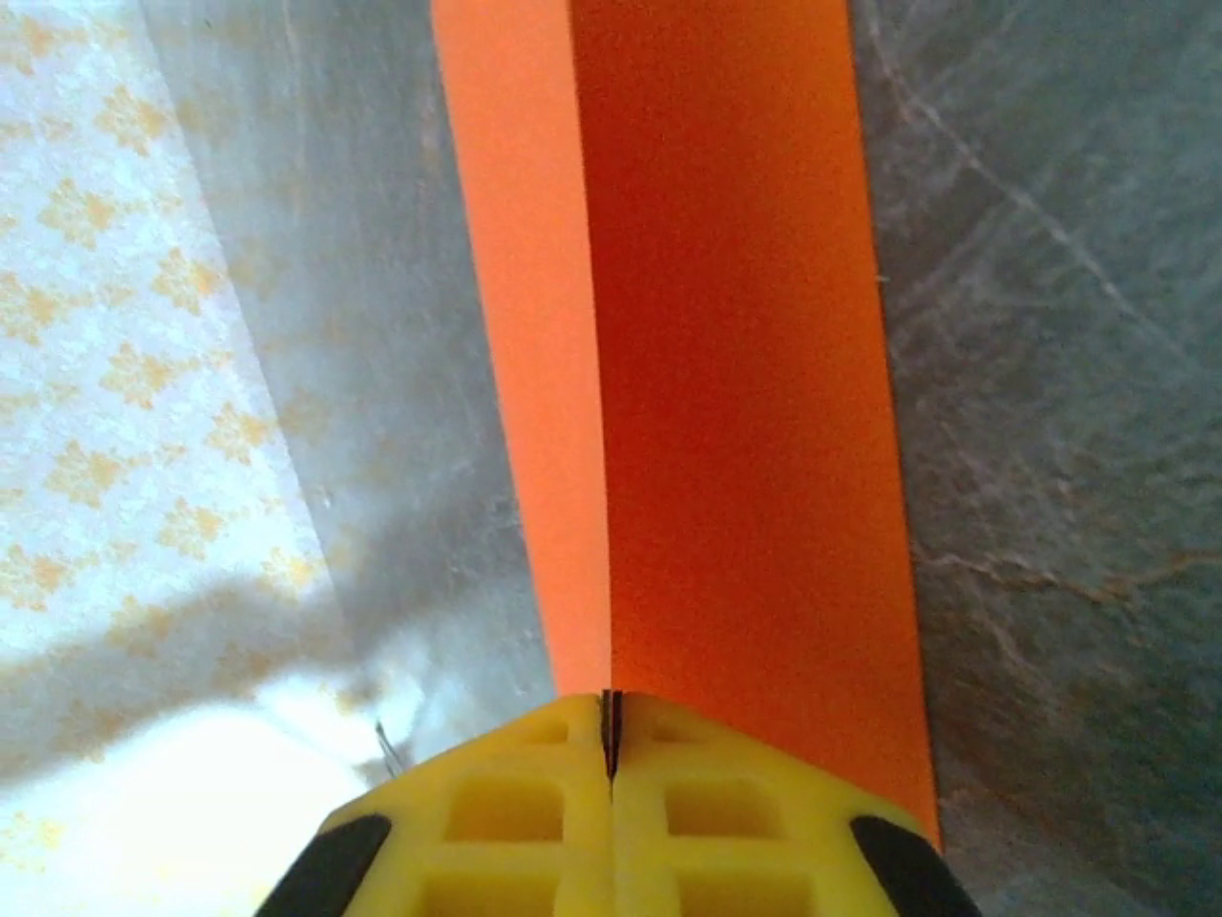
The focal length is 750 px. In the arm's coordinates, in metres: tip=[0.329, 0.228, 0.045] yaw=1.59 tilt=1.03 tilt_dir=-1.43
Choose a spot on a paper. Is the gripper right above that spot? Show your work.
Paper: at (736, 383)
Going straight down, the gripper lands at: (695, 694)
Error right in the picture ~ -0.007 m (measured in the arm's xy plane; from this camera angle, the point appears right of the landing spot)
Error up in the picture ~ 0.041 m
Picture right, in the arm's axes = (cos(yaw), sin(yaw)) = (cos(1.59), sin(1.59)) = (-0.019, 1.000)
Picture up, in the arm's axes = (-sin(yaw), cos(yaw)) = (-1.000, -0.019)
Move = error right * picture right + error up * picture up = -0.007 * (-0.019, 1.000) + 0.041 * (-1.000, -0.019) = (-0.041, -0.008) m
Target = tip + move = (0.329, 0.228) + (-0.041, -0.008) = (0.288, 0.220) m
Distance to move = sqrt((-0.041)**2 + (-0.008)**2) = 0.042 m
Lined up (within 0.02 m)? 0.042 >= 0.02, so no
